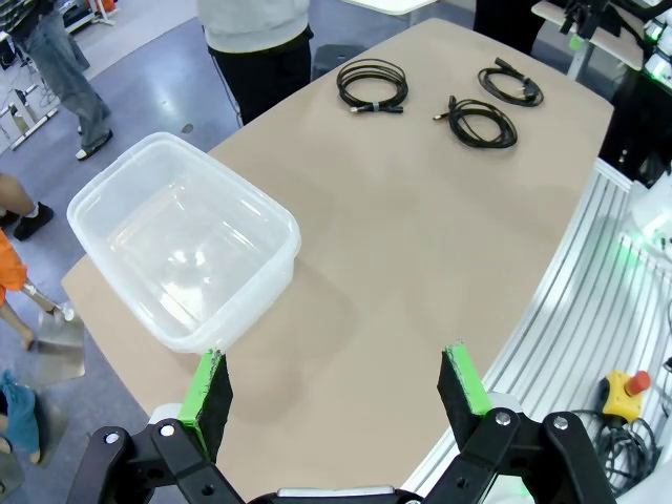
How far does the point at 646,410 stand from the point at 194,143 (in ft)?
7.405

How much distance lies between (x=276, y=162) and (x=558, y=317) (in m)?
0.604

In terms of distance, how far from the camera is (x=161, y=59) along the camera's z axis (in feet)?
8.419

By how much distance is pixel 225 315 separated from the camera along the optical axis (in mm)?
387

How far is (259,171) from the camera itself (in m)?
0.640

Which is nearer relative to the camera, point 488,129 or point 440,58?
point 488,129

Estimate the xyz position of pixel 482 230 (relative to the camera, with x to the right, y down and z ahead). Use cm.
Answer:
(23.1, -4.4, 56.9)

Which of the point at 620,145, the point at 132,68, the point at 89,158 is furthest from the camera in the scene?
the point at 132,68

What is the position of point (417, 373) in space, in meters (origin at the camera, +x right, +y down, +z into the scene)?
(0.103, 0.145, 0.459)

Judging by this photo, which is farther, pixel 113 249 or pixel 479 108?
pixel 479 108

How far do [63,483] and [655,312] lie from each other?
6.793 ft

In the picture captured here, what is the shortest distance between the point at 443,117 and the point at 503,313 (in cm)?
41.6

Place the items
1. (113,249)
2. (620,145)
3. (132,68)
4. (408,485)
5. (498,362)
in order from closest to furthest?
(408,485), (113,249), (498,362), (620,145), (132,68)

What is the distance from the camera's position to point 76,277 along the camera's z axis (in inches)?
21.06

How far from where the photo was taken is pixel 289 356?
47.4 cm

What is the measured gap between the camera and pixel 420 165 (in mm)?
640

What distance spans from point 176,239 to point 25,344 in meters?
1.527

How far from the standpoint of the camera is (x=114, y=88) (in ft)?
7.895

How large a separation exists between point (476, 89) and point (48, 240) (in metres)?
2.154

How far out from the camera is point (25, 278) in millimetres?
1215

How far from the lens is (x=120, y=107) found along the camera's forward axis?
2250 mm

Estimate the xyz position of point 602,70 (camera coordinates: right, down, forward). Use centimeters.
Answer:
(227.5, -160.6, 239.4)

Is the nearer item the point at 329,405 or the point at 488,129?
the point at 329,405
